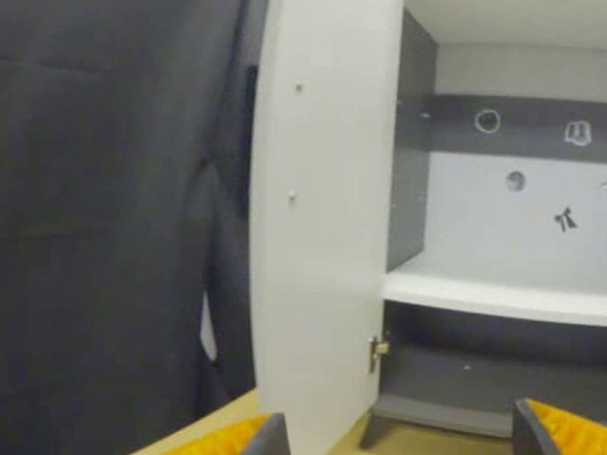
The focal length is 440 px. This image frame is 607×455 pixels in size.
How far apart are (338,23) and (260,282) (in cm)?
28.3

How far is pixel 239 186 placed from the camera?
1.178m

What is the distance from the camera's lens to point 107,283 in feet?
3.228

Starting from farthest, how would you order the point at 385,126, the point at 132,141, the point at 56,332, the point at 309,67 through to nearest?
the point at 132,141, the point at 56,332, the point at 385,126, the point at 309,67

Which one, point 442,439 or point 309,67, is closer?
point 309,67

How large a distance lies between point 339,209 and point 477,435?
55.9 centimetres

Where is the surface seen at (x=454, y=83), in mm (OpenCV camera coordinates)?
(282, -316, 751)

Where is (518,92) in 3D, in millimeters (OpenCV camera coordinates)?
(390, -284, 692)

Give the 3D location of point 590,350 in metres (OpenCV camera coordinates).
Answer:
(0.536, 0.286, 0.674)

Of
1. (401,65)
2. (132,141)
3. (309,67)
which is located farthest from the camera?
(132,141)

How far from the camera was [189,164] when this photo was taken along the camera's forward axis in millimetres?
1138

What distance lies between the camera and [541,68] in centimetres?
66.2

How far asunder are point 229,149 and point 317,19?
0.867m

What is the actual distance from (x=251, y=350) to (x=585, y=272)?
91.7 centimetres

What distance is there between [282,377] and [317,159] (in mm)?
230

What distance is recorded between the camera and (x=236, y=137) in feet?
3.868

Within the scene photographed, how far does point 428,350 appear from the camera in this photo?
805 millimetres

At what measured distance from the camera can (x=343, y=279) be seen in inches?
18.42

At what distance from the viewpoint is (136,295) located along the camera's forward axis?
41.04 inches

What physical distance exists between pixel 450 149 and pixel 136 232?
77.0cm

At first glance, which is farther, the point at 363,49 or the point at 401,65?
the point at 401,65

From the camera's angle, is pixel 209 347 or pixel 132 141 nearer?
pixel 132 141

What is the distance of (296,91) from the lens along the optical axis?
0.343m
